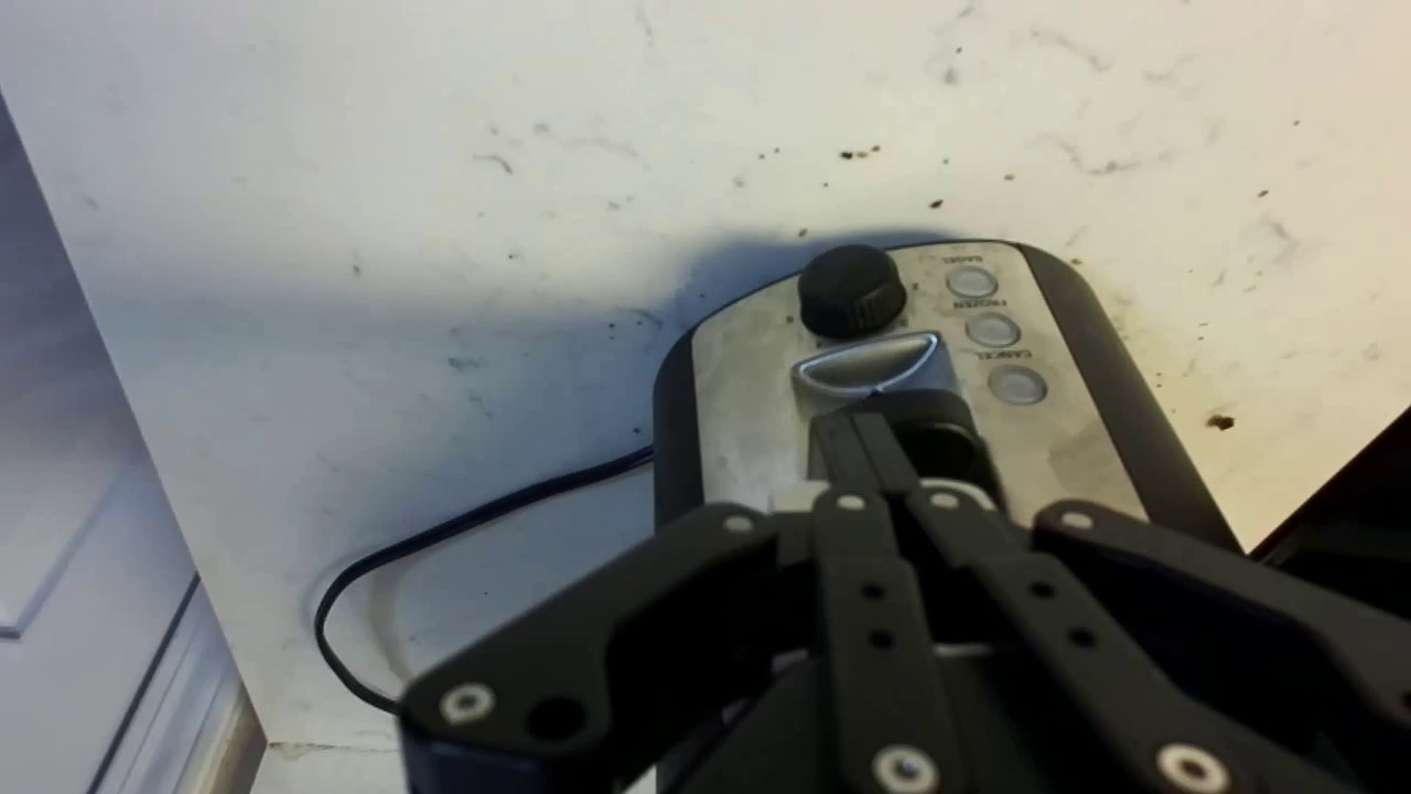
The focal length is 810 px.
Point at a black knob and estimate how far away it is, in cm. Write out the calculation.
Position in the image: (853, 291)
Opposite edges: (801, 308), (900, 275)
Apparent size = √((900 - 801)² + (308 - 275)²) = 104 px
Actual size ≈ 2.7 cm
Depth = focal length · actual size / apparent size = 810 · 2.7 / 104 = 21.0 cm
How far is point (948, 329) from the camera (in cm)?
21.0
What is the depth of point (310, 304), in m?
0.26
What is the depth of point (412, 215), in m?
0.24
